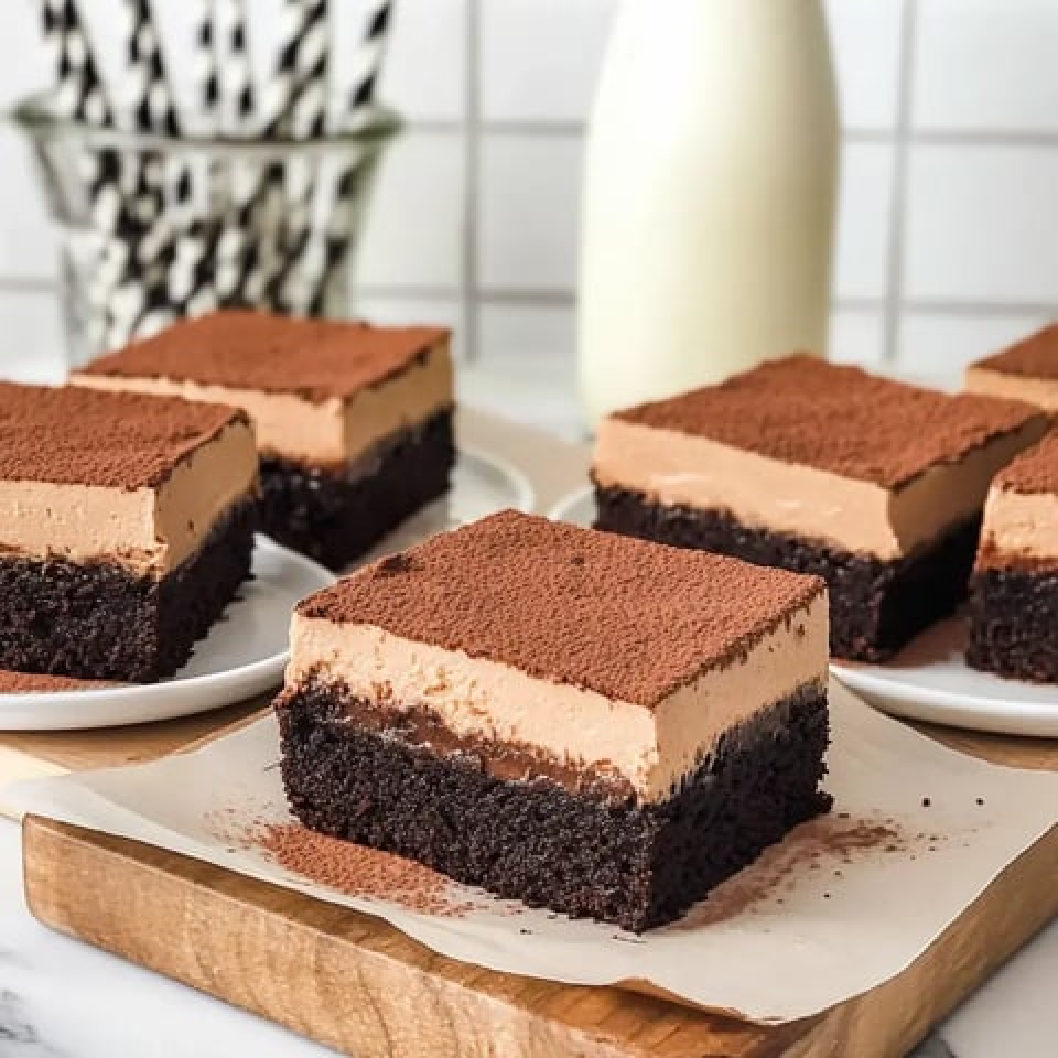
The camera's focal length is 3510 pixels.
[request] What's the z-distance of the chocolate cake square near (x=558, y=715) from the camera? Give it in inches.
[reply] 19.6 inches
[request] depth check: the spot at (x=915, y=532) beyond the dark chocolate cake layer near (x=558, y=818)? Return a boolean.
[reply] true
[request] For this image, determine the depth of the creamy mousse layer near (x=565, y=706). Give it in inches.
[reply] 19.6 inches
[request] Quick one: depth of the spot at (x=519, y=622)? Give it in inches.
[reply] 20.2 inches
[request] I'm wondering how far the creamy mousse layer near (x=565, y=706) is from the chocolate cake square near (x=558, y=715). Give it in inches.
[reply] 0.1 inches
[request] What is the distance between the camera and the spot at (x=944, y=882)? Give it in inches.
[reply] 20.0 inches
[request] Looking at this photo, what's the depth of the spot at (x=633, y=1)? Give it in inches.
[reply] 27.9 inches
